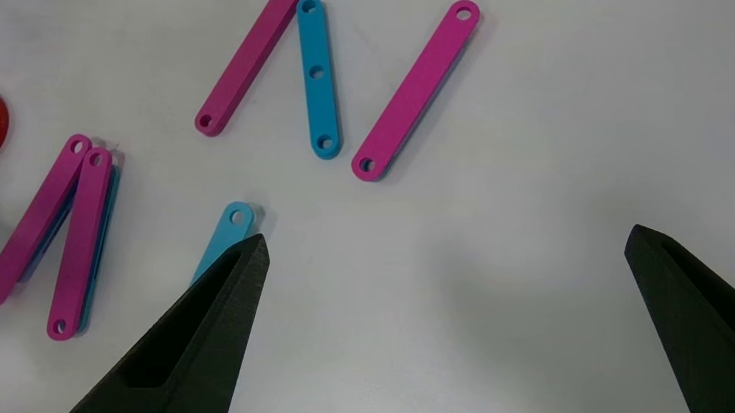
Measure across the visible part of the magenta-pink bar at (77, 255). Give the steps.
Real size ~ 12.8 cm
Opposite edges: (60, 340), (101, 147)
Size in the image = sqrt((101 - 60)**2 + (340 - 147)**2) = 197 px
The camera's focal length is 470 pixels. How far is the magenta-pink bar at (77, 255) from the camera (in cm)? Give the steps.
Depth = focal length * real size / size in the image = 470 * 12.8 / 197 = 30.5 cm
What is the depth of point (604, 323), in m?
0.248
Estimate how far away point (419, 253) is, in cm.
27.3
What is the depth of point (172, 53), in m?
0.333
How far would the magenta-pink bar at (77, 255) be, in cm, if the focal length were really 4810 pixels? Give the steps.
Depth = focal length * real size / size in the image = 4810 * 12.8 / 197 = 312.5 cm
